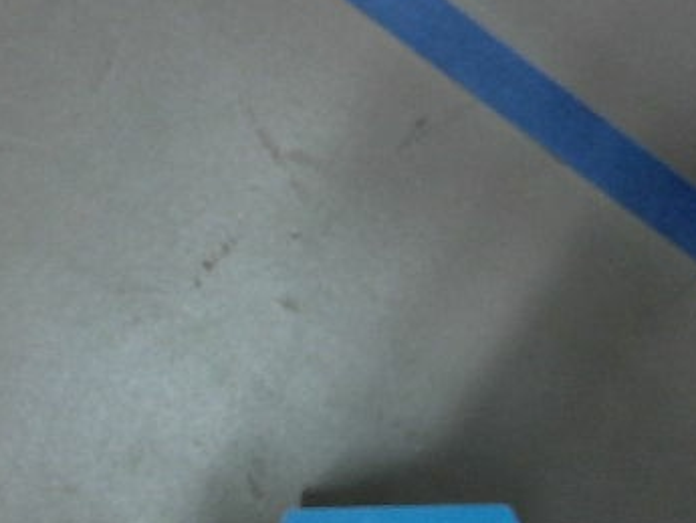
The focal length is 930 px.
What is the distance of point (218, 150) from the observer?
15.8 cm

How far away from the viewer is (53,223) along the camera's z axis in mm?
158

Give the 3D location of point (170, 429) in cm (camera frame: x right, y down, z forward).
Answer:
(-3.0, 2.8, 15.9)

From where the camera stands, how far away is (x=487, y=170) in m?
0.157

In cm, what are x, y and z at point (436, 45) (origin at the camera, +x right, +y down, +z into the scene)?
(1.5, -3.6, 15.7)

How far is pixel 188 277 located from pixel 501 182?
0.055m

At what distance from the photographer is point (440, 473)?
158 mm

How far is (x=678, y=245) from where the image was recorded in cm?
15.7

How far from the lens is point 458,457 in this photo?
0.158m

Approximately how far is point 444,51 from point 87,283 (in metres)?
0.071

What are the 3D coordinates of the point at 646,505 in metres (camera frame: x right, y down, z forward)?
(0.052, 0.043, 0.158)

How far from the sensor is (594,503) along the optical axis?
0.158 m

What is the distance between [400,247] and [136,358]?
4.8 cm

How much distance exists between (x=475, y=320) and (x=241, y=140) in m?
0.049

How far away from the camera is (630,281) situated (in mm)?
157

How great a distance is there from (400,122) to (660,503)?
8.0 centimetres

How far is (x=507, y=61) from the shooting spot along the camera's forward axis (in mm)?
157

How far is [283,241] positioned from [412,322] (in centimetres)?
2.6
